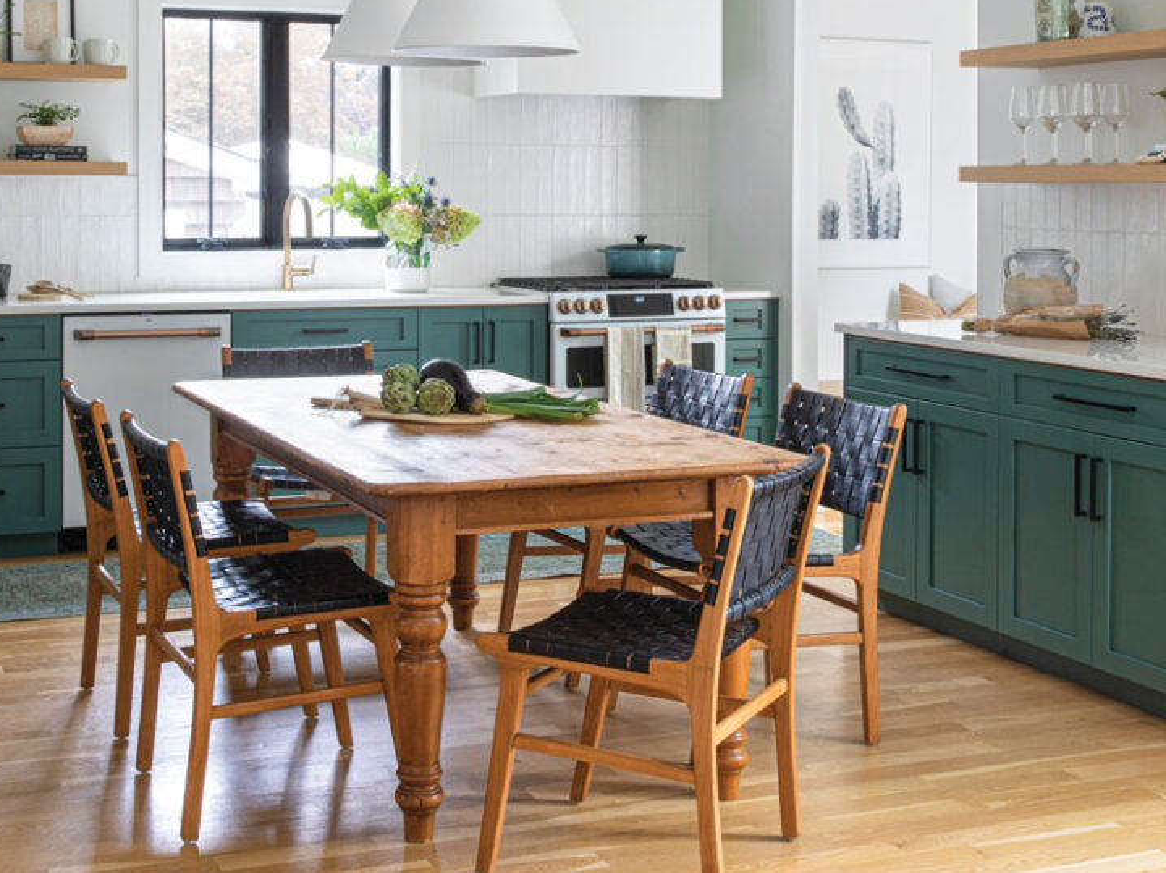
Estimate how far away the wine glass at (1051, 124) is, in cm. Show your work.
Edge pixels: (1049, 84), (1055, 164)
Actual span ≈ 24.0 cm
Span in the image = √((1055 − 1049)² + (164 − 84)²) = 80 px
Focal length ≈ 1730 px
Depth = focal length × actual span ÷ span in the image = 1730 × 24.0 ÷ 80 = 519.0 cm
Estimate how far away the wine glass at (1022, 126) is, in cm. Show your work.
Edge pixels: (1021, 84), (1021, 163)
Actual span ≈ 24.3 cm
Span in the image = 163 − 84 = 79 px
Depth = focal length × actual span ÷ span in the image = 1730 × 24.3 ÷ 79 = 532.1 cm
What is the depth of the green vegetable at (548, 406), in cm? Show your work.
Edge pixels: (483, 399), (599, 408)
Actual span ≈ 28.7 cm
Span in the image = √((599 − 483)² + (408 − 399)²) = 116 px
Depth = focal length × actual span ÷ span in the image = 1730 × 28.7 ÷ 116 = 428.0 cm
